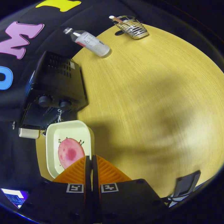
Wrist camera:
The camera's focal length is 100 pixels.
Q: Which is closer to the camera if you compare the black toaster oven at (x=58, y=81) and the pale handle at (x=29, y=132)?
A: black toaster oven
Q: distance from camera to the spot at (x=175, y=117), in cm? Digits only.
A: 18.1
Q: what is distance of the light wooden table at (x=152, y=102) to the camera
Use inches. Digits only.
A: 8.6
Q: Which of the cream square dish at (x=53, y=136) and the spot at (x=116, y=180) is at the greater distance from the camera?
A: cream square dish at (x=53, y=136)
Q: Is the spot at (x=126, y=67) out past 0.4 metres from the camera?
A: no
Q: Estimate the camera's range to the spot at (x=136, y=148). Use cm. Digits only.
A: 22.8
